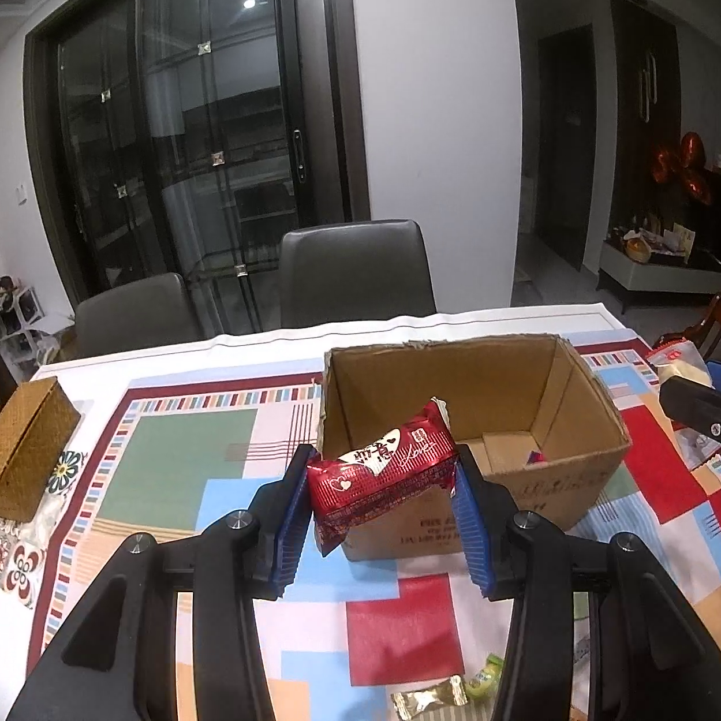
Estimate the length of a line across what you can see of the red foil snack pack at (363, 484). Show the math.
Real size ≈ 4.6 cm
Edge pixels: (312, 510), (453, 439)
Apparent size = √((453 - 312)² + (510 - 439)²) = 158 px
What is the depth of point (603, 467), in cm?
21.7
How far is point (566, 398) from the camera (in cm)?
31.5
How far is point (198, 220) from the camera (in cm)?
127.3
